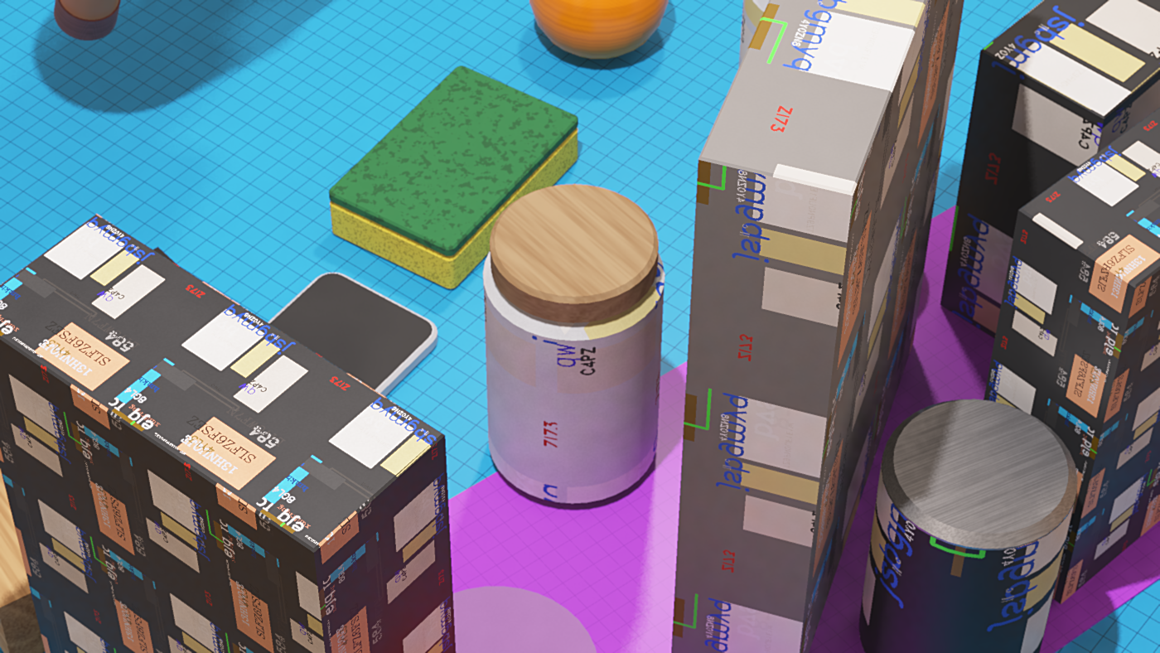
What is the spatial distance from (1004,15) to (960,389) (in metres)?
0.265

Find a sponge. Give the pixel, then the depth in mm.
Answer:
[451,174], 1196 mm

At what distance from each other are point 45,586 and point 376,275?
28.5 centimetres

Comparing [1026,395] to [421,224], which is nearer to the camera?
[1026,395]

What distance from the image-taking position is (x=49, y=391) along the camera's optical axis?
846mm

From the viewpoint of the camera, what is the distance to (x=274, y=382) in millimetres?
834

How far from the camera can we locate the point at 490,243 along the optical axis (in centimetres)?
102.4

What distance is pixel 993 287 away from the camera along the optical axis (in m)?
1.142

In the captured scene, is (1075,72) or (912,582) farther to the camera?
(1075,72)

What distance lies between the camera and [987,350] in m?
1.158

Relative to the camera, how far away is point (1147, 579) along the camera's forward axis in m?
1.069

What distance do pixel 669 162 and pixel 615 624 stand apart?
28.0 cm

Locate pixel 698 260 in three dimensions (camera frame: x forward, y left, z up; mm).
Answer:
(868, -40, 22)

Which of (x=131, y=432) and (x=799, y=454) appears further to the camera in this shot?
(x=799, y=454)

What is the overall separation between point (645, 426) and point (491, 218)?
0.523 ft

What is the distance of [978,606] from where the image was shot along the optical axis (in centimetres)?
97.0

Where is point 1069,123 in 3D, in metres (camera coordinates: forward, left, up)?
(1.051, -0.201, 0.083)

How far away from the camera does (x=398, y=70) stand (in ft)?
4.227
